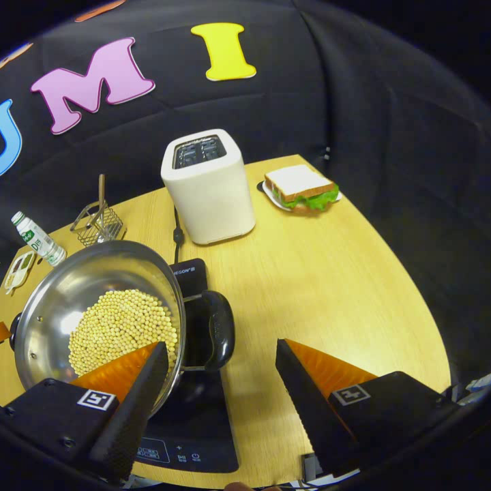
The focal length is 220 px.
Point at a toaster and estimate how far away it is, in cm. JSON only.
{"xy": [209, 188], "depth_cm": 29.5}
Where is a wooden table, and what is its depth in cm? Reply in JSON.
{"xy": [326, 286], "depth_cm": 27.4}
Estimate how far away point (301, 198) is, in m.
0.353
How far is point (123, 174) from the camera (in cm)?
66.7
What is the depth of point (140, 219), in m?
0.530
